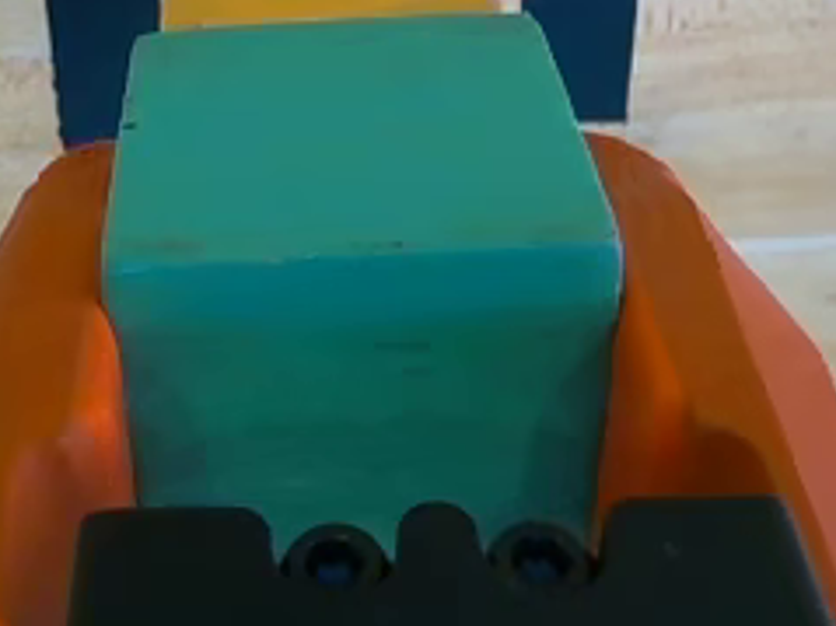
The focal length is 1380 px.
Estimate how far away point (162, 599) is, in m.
0.075
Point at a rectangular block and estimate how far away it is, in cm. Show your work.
Position in the image: (358, 222)
Endpoints: (106, 294), (616, 268)
Size in the image = √((616 − 106)² + (294 − 268)²) = 511 px
Real size ≈ 4.0 cm
Depth = focal length × real size ÷ size in the image = 1380 × 4.0 ÷ 511 = 10.8 cm
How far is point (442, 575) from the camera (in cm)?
7.7
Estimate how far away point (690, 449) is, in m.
0.098
